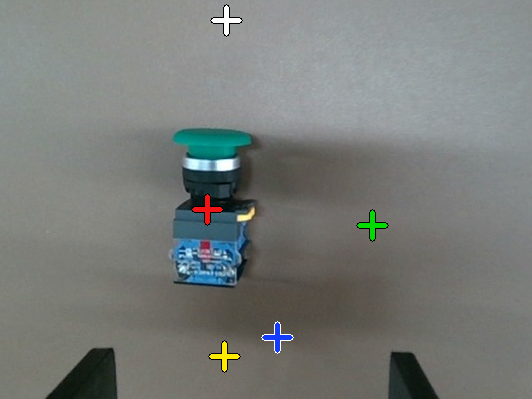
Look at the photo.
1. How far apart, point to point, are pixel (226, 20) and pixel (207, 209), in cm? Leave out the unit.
9.9
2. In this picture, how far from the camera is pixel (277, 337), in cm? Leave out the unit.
26.9
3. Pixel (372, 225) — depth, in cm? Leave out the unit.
25.0
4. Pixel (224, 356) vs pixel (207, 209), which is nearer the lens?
pixel (207, 209)
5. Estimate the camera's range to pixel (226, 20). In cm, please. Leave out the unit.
24.4
